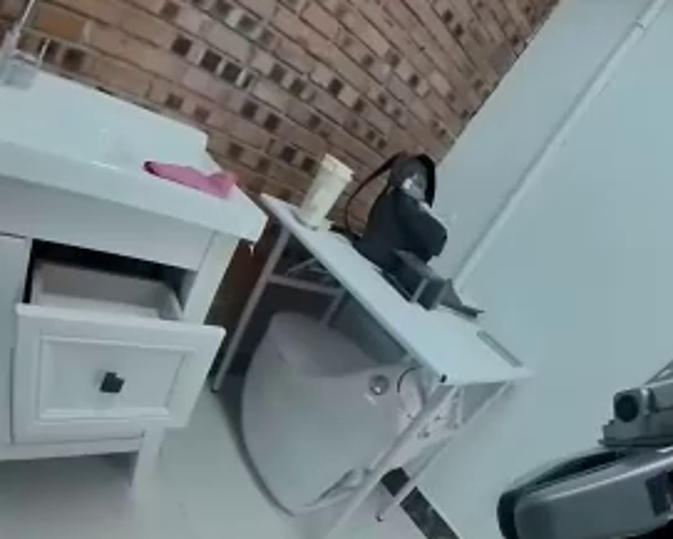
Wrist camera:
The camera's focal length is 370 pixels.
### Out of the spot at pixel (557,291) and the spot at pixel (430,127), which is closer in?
The spot at pixel (557,291)

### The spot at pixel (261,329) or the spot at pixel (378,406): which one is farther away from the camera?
The spot at pixel (261,329)

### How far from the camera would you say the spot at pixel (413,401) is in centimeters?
88.9 cm

